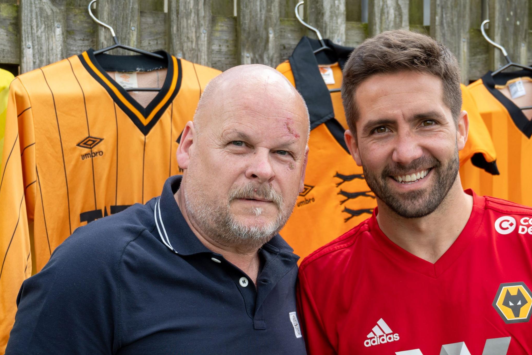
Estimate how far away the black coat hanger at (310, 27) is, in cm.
291.8
